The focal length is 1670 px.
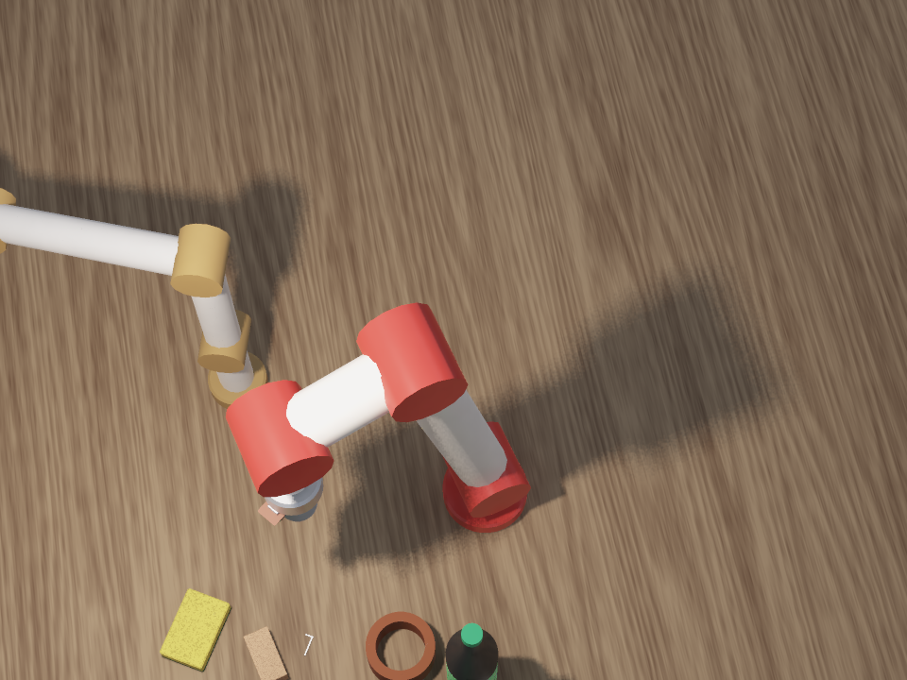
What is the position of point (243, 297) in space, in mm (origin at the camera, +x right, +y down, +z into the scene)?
(-358, -73, 2850)

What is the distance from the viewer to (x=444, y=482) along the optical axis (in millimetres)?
2678

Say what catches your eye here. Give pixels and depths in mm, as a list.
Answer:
- sponge (196, 630): 2591 mm

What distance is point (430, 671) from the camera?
101.91 inches

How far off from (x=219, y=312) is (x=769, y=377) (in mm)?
933

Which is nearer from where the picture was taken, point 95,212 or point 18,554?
point 18,554

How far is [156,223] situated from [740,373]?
3.396ft

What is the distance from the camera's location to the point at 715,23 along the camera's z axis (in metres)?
3.064

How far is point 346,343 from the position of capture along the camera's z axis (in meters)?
2.814

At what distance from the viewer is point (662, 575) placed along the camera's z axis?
8.683 feet

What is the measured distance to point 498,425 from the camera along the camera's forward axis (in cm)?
260.2

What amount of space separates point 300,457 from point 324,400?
7.6 cm

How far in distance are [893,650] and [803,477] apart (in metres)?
0.306

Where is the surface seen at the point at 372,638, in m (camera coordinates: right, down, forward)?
(-0.124, 0.458, 2.562)

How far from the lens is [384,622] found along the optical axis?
8.436ft

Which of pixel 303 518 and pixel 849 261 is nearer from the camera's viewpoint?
pixel 303 518

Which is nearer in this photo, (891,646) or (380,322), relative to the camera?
(380,322)

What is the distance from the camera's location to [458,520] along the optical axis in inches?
104.92
